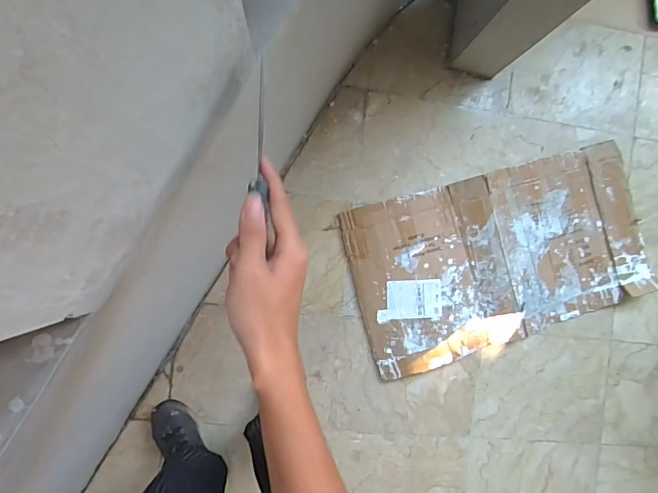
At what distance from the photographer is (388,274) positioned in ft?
3.890

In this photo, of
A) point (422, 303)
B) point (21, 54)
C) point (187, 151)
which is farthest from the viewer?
point (422, 303)

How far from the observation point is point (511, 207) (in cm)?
122.6

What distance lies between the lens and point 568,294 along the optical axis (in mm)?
1262

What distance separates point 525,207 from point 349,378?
68.6 cm

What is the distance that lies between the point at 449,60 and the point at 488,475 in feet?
3.827

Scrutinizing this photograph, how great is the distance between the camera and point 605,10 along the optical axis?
1.213m

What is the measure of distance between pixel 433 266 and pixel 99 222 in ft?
3.293

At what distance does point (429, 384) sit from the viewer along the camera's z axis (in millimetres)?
1244

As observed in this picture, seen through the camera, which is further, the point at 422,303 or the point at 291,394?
the point at 422,303

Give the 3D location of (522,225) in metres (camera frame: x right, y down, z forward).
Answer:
(0.551, -0.060, 1.240)

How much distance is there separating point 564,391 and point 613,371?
0.172 metres

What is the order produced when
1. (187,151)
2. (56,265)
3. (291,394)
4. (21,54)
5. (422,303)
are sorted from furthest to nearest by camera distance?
(422,303) → (187,151) → (291,394) → (56,265) → (21,54)

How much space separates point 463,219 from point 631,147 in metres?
0.553

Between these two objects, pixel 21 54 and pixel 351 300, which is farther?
pixel 351 300

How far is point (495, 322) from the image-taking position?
4.028 feet

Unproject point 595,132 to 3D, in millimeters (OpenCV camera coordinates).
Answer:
(774, -329, 1246)

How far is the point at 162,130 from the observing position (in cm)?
30.6

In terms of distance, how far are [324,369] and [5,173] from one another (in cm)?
108.7

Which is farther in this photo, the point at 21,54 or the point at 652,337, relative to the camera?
the point at 652,337

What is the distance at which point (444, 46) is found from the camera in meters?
1.205

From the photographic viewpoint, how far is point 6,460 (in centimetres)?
41.1

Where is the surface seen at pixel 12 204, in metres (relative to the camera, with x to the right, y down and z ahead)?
(-0.137, -0.018, 0.206)
